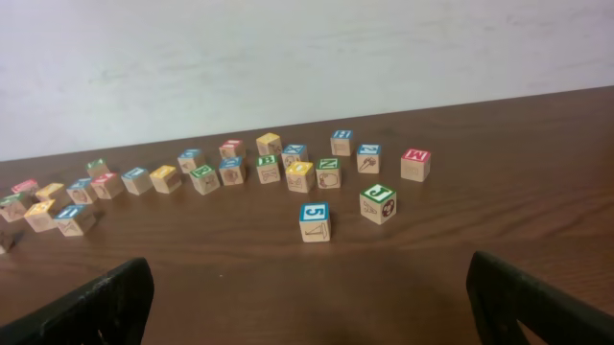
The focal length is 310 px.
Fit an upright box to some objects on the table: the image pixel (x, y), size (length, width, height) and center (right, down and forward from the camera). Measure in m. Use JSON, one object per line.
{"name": "wooden alphabet block", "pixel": [315, 224], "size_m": [0.031, 0.026, 0.033], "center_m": [0.010, 0.056, 0.340]}

